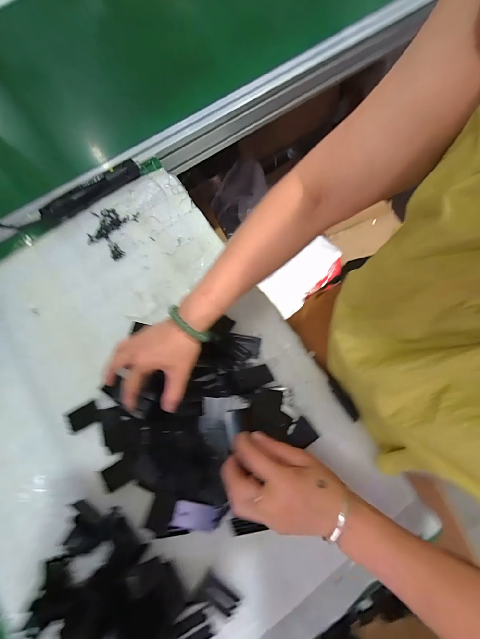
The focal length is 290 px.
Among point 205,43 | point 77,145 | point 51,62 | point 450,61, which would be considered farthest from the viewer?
point 205,43

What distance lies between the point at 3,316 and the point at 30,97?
784 millimetres

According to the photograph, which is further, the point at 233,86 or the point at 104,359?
the point at 233,86

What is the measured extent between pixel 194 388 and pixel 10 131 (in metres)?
1.094

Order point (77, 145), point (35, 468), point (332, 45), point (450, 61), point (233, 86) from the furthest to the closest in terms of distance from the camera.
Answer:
point (233, 86) > point (77, 145) > point (332, 45) > point (35, 468) > point (450, 61)

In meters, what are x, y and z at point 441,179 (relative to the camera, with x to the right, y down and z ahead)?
(0.126, -0.087, 0.182)

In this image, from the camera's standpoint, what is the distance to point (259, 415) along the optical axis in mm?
427

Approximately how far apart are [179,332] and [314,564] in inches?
14.21

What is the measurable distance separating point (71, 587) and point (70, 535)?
6.0 cm

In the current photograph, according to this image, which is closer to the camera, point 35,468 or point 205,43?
point 35,468

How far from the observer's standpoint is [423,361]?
188mm

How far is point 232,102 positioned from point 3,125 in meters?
0.789

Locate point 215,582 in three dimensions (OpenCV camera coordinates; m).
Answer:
(-0.033, 0.355, 0.392)

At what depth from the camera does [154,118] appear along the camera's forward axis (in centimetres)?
121.8

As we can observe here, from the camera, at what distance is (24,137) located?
95.8 centimetres

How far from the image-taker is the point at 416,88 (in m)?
0.190

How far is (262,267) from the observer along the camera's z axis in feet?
1.090

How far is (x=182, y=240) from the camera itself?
529mm

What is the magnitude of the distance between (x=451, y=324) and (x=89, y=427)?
1.572 feet

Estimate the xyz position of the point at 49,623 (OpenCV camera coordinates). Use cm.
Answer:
(-24.7, 39.4, 37.6)

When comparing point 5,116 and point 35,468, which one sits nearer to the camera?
point 35,468

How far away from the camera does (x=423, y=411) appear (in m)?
0.202

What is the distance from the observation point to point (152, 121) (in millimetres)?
1214
